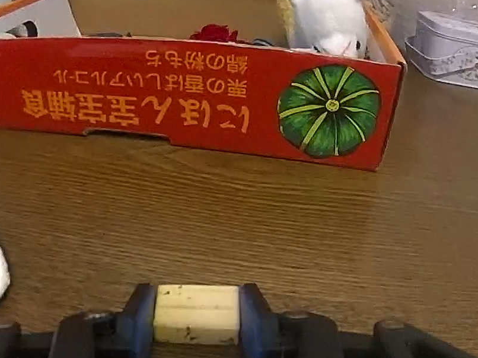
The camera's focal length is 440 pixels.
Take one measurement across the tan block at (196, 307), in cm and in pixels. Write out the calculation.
Actual size ≈ 2.0 cm
Edge pixels: (196, 344), (197, 284)
Size in the image = sqrt((197 - 196)^2 + (344 - 284)^2) = 60 px
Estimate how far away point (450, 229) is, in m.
0.212
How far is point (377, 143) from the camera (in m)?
0.243
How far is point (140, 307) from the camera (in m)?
0.115
